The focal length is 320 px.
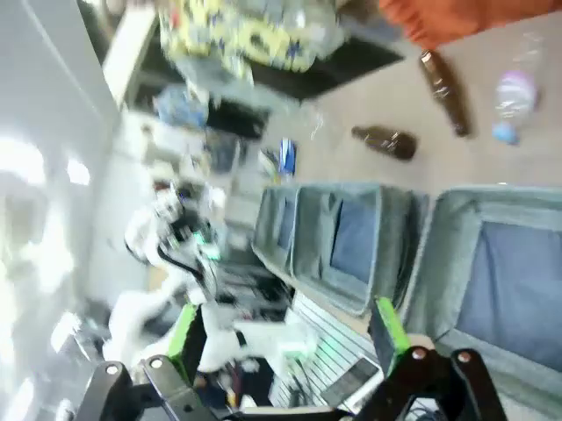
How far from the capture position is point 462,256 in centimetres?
40.7

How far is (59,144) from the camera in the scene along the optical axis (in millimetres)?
2876

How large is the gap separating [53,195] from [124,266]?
226.1 cm

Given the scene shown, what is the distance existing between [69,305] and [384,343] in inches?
198.55

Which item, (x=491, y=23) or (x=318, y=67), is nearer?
(x=491, y=23)

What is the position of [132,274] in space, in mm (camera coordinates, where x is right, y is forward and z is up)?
(-2539, 4947, -1013)

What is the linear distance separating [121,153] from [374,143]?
5.462 metres

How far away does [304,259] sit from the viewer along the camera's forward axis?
2.436ft

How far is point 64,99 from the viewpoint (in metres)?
2.707

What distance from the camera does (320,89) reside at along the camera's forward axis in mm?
1147

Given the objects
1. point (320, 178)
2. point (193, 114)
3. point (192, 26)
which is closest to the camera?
point (320, 178)

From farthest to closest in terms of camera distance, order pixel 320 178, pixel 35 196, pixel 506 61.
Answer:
pixel 35 196
pixel 320 178
pixel 506 61

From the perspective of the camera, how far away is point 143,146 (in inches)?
203.96

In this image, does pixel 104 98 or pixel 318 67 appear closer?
pixel 318 67

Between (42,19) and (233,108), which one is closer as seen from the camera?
(42,19)

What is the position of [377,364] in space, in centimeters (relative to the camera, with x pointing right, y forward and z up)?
(23.8, 69.4, -36.6)

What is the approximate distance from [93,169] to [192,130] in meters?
1.810

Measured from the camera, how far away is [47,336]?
291.7cm

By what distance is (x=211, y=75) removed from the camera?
3.931 ft

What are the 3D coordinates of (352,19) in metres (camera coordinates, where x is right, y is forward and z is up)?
(0.630, 2.340, 1.715)

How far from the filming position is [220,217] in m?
2.364

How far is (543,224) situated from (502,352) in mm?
169

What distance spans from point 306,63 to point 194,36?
42.6 centimetres
